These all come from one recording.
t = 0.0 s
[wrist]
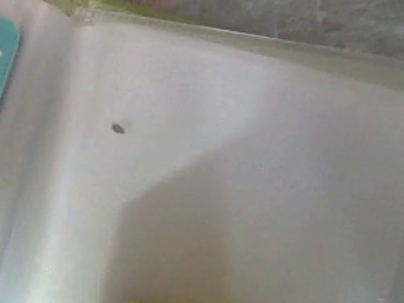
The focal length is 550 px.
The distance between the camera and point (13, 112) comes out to ten centimetres.
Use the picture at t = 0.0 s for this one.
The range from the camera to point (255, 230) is nine centimetres.
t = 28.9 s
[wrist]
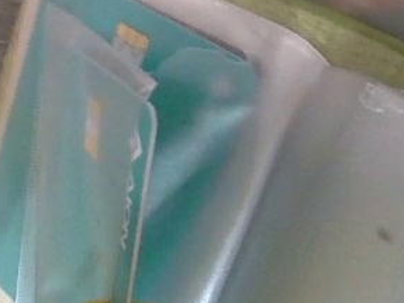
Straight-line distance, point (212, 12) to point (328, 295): six centimetres.
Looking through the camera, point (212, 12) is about eleven centimetres away.
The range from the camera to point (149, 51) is eleven centimetres.
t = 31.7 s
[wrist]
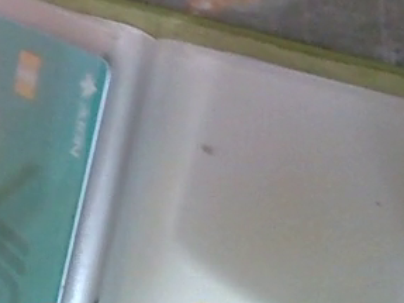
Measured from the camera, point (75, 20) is thirteen centimetres away.
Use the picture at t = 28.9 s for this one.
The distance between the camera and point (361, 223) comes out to ten centimetres.
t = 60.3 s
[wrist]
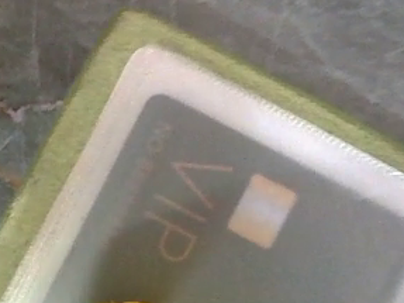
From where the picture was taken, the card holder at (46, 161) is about ten centimetres away.
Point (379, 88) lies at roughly twelve centimetres from the camera.
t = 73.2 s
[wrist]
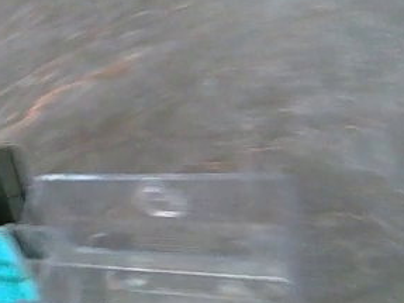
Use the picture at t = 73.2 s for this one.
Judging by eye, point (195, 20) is thirty-seven centimetres from the camera.
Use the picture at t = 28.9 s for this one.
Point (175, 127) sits eleven centimetres from the camera.
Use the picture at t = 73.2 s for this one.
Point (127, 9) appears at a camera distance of thirty-nine centimetres.
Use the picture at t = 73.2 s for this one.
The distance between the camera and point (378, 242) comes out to twenty-seven centimetres.
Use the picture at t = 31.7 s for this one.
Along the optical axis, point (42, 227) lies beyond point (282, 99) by three centimetres.
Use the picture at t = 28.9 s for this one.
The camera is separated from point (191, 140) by eleven centimetres.
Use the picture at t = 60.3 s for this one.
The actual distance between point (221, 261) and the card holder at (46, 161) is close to four centimetres.
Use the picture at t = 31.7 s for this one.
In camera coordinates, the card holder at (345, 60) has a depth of eleven centimetres.
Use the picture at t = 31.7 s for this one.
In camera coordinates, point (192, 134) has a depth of eleven centimetres.
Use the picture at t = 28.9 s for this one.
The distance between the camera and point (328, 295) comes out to ten centimetres.
